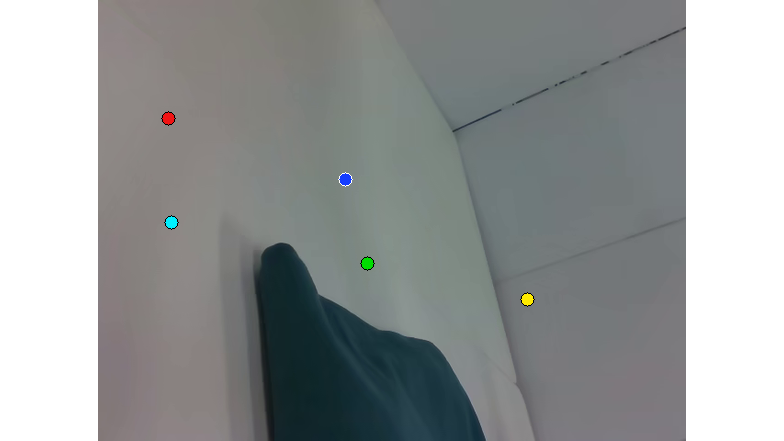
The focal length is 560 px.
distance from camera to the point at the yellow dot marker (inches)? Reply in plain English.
Its depth is about 39.3 inches.
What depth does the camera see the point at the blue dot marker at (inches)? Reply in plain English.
That's 21.2 inches.
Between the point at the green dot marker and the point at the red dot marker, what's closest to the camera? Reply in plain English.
The point at the red dot marker, by the look of it.
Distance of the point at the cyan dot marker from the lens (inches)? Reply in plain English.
About 11.4 inches.
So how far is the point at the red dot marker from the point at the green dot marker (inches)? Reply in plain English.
About 9.4 inches, straight-line.
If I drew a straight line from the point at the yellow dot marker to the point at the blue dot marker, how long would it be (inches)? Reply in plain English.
My estimate is 22.6 inches.
